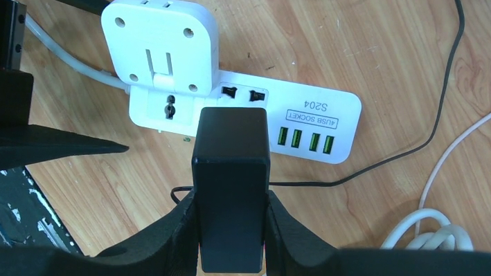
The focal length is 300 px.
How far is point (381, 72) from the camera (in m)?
0.212
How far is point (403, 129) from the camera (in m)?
0.220
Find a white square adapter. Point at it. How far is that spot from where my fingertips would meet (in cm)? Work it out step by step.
Where the fingertips would meet: pixel (234, 196), depth ≈ 14.9 cm
White square adapter: pixel (159, 29), depth ≈ 16.2 cm
Ahead = object depth - fingertip depth = 16.2 - 14.9 = 1.3 cm
Right of the fingertips ≈ -4.1 cm
Down from the fingertips ≈ -9.0 cm
Straight-line distance = √(ahead² + right² + down²) = √(1.3² + (-4.1)² + (-9.0)²) = 10.0 cm
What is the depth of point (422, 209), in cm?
22.0
